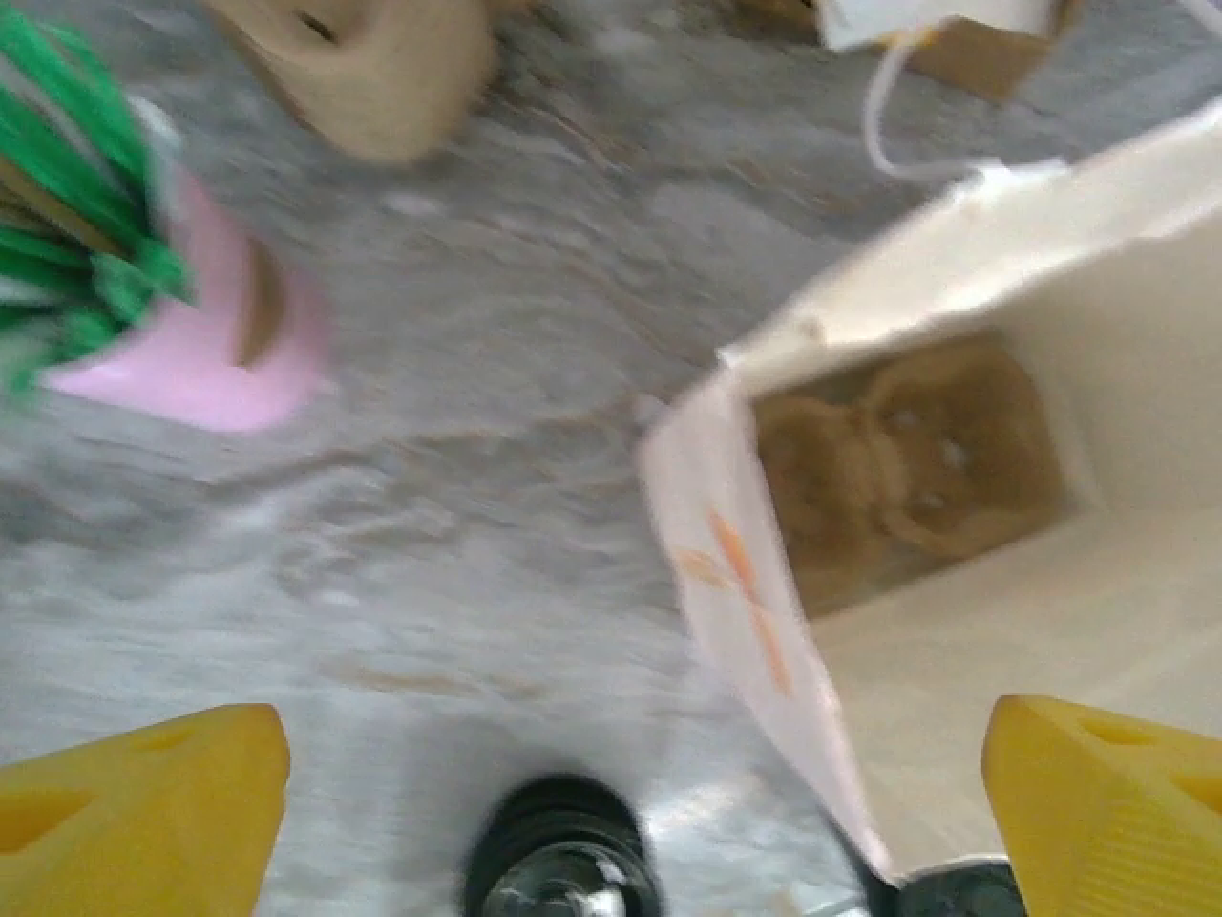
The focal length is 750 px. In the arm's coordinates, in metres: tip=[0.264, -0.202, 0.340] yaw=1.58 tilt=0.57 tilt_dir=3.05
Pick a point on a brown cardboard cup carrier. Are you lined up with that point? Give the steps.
Brown cardboard cup carrier: at (384, 75)
Going straight down, the gripper lands at: (595, 596)
Gap right in the picture ≈ -0.091 m
Gap up in the picture ≈ 0.225 m
Picture right, in the arm's axes = (cos(yaw), sin(yaw)) = (cos(1.58), sin(1.58)) = (-0.009, 1.000)
Picture up, in the arm's axes = (-sin(yaw), cos(yaw)) = (-1.000, -0.009)
Move = gap right × picture right + gap up × picture up = -0.091 × (-0.009, 1.000) + 0.225 × (-1.000, -0.009) = (-0.224, -0.093) m
New position = tip + move = (0.264, -0.202) + (-0.224, -0.093) = (0.040, -0.295) m
Distance to move = √((-0.224)² + (-0.093)²) = 0.243 m
Lined up (within 0.02 m)? 0.243 ≥ 0.02, so no
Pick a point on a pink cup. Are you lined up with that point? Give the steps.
Pink cup: at (176, 367)
Going straight down, the gripper lands at: (595, 596)
Gap right in the picture ≈ -0.168 m
Gap up in the picture ≈ 0.097 m
Picture right, in the arm's axes = (cos(yaw), sin(yaw)) = (cos(1.58), sin(1.58)) = (-0.009, 1.000)
Picture up, in the arm's axes = (-sin(yaw), cos(yaw)) = (-1.000, -0.009)
Move = gap right × picture right + gap up × picture up = -0.168 × (-0.009, 1.000) + 0.097 × (-1.000, -0.009) = (-0.095, -0.169) m
New position = tip + move = (0.264, -0.202) + (-0.095, -0.169) = (0.169, -0.371) m
Distance to move = √((-0.095)² + (-0.169)²) = 0.194 m
Lined up (within 0.02 m)? 0.194 ≥ 0.02, so no
